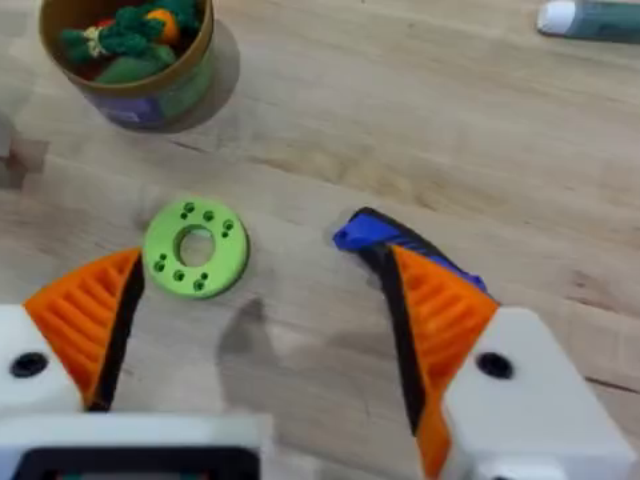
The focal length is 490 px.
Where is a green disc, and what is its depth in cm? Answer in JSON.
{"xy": [192, 214], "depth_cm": 42.7}
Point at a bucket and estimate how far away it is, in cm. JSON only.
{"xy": [147, 102], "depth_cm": 40.1}
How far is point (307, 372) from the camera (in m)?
0.409
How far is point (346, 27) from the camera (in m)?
0.481
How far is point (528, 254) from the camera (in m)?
0.417
